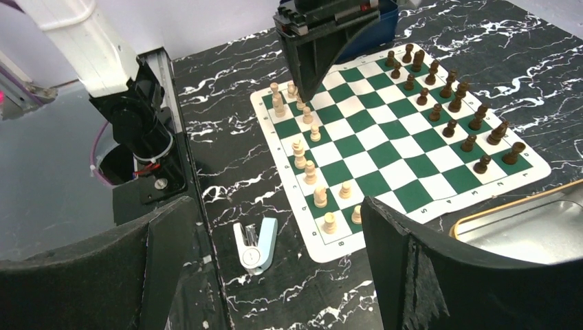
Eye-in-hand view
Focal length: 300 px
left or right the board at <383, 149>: right
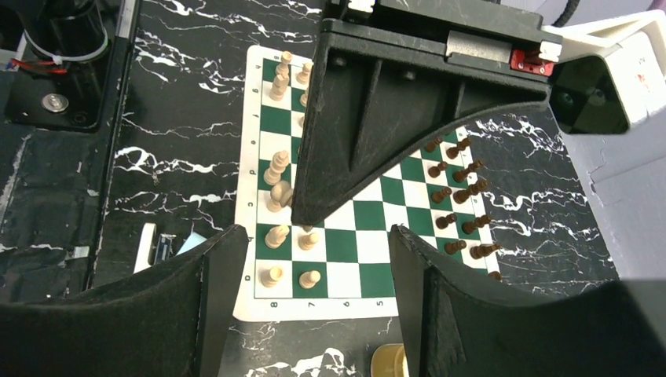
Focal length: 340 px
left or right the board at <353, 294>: right
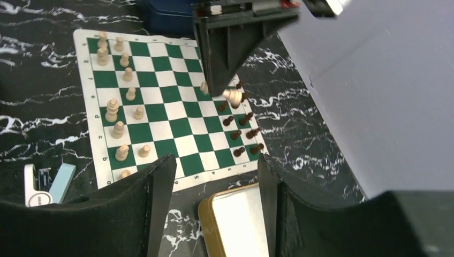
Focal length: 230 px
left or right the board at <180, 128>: left
